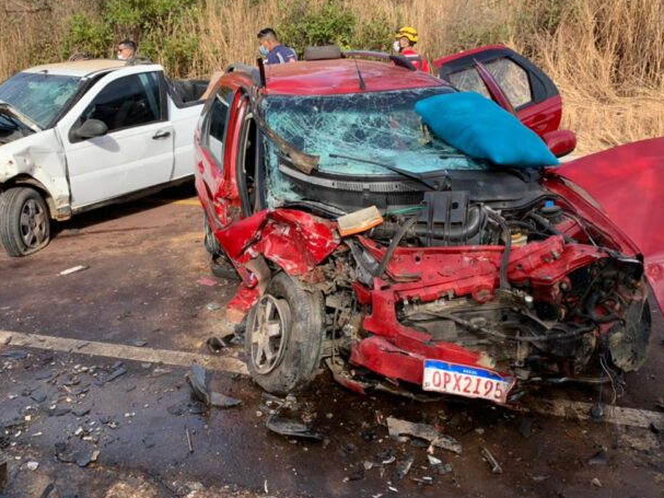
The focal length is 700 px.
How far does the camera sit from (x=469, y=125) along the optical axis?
4474 mm

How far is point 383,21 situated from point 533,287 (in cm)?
1152

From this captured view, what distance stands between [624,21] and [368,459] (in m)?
12.4

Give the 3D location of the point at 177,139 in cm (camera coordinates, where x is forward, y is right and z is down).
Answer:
(835, -186, -132)

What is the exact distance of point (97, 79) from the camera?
766cm

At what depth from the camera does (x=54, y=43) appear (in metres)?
16.5

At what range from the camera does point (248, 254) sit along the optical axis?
4.35 m

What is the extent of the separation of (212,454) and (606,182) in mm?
2946

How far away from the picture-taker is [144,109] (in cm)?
802

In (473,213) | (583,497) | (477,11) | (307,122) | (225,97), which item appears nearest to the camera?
(583,497)

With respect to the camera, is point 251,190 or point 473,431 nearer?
point 473,431

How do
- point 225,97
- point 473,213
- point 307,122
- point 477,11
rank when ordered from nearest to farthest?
point 473,213, point 307,122, point 225,97, point 477,11

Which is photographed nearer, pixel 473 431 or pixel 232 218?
pixel 473 431

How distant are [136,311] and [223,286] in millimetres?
821

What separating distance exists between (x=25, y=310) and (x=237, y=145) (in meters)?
2.33

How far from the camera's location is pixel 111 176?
7667 mm

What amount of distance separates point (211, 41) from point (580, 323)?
13.2 metres

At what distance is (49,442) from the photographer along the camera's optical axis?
3.77 meters

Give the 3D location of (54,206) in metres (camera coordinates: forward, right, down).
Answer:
(7.26, -2.94, -0.45)

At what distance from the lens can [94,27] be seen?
1552 centimetres

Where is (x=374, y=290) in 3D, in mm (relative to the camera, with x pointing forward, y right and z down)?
(3586, 216, 213)

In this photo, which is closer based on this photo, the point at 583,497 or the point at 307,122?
the point at 583,497

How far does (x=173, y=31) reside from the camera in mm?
15589
